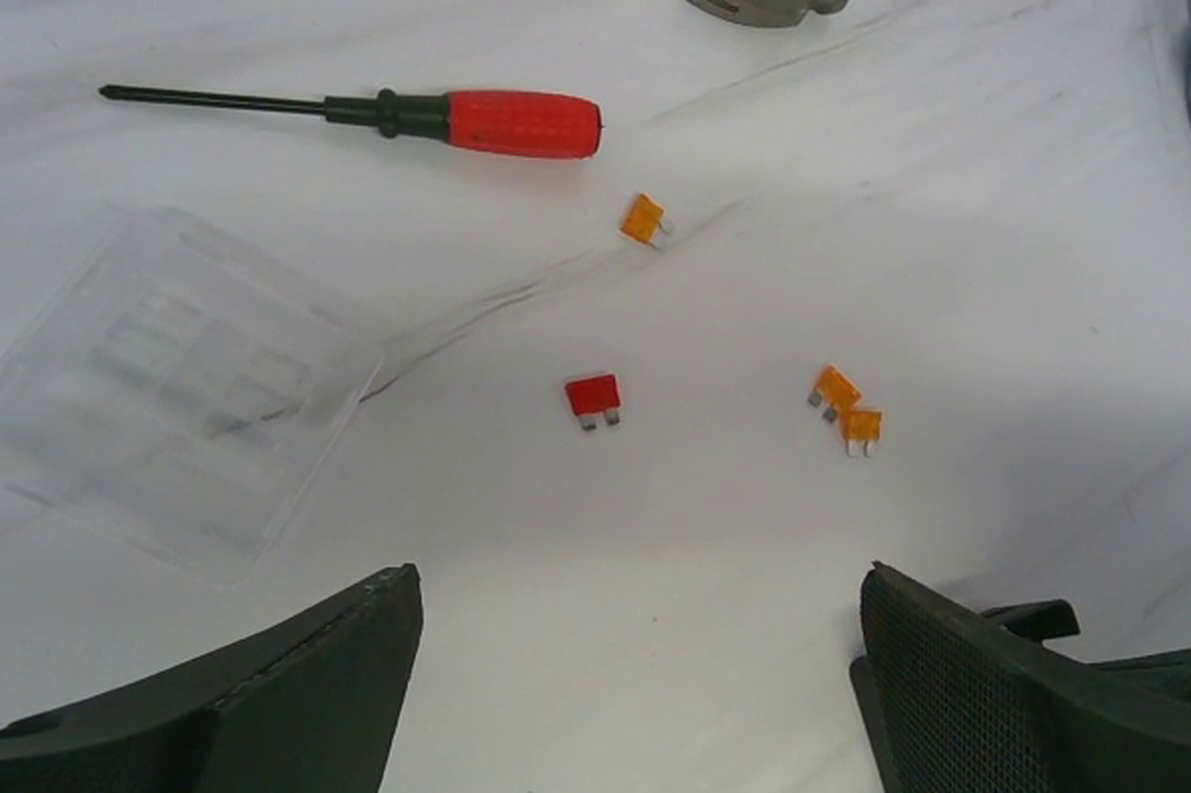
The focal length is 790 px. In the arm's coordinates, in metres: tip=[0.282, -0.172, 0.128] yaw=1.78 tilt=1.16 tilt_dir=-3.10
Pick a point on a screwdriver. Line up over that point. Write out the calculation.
Screwdriver: pixel (494, 120)
Spot straight below the gripper: (488, 622)
Error right in the image ≈ -0.010 m
Error up in the image ≈ 0.178 m
Image right, in the arm's axes = (cos(yaw), sin(yaw)) = (cos(1.78), sin(1.78)) = (-0.208, 0.978)
Image up, in the arm's axes = (-sin(yaw), cos(yaw)) = (-0.978, -0.208)
Move = error right × image right + error up × image up = -0.010 × (-0.208, 0.978) + 0.178 × (-0.978, -0.208) = (-0.172, -0.047) m
Target = tip + move = (0.282, -0.172) + (-0.172, -0.047) = (0.110, -0.219) m
Length of the move = √((-0.172)² + (-0.047)²) = 0.178 m
Lined up to begin with (within 0.02 m)? 0.178 ≥ 0.02, so no
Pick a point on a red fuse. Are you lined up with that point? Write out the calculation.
Red fuse: pixel (592, 398)
Spot straight below the gripper: (488, 622)
Error right in the image ≈ 0.034 m
Error up in the image ≈ 0.082 m
Image right, in the arm's axes = (cos(yaw), sin(yaw)) = (cos(1.78), sin(1.78)) = (-0.208, 0.978)
Image up, in the arm's axes = (-sin(yaw), cos(yaw)) = (-0.978, -0.208)
Move = error right × image right + error up × image up = 0.034 × (-0.208, 0.978) + 0.082 × (-0.978, -0.208) = (-0.087, 0.016) m
Target = tip + move = (0.282, -0.172) + (-0.087, 0.016) = (0.195, -0.156) m
Length of the move = √((-0.087)² + 0.016²) = 0.088 m
Lined up (within 0.02 m)? 0.088 ≥ 0.02, so no
